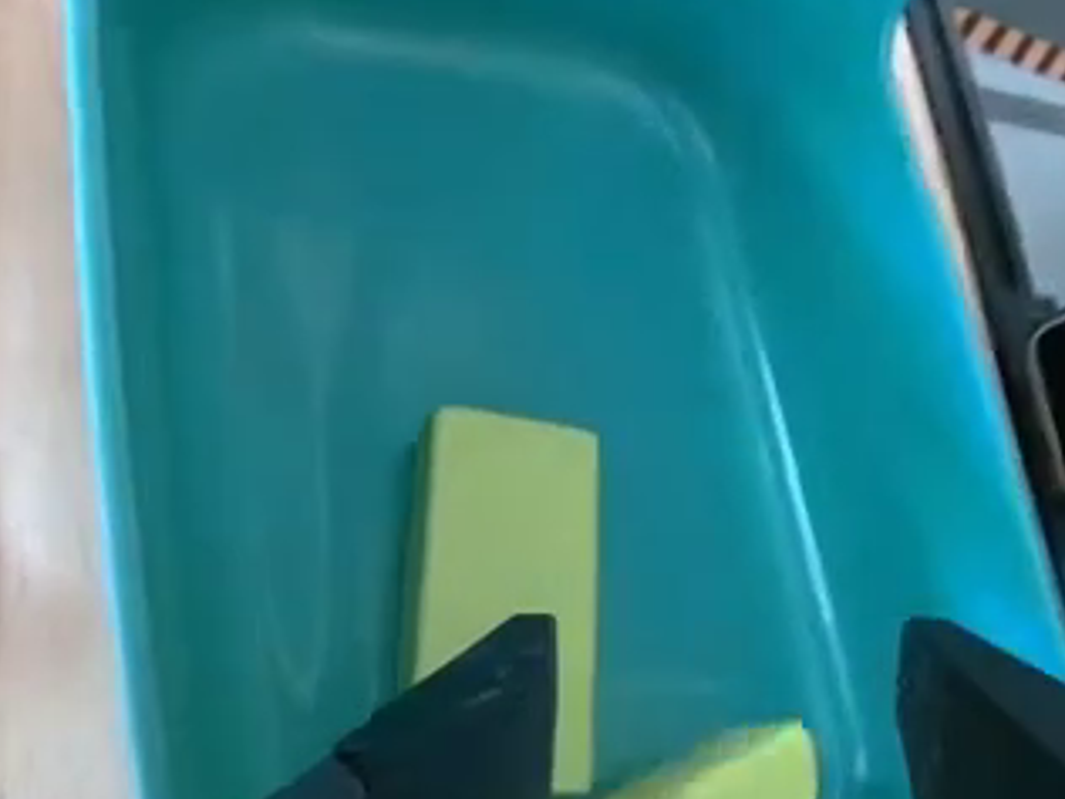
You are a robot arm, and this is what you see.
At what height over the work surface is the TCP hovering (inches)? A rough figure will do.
3 inches.

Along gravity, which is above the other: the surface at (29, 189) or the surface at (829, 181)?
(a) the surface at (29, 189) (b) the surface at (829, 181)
b

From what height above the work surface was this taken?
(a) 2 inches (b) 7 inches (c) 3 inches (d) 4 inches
b

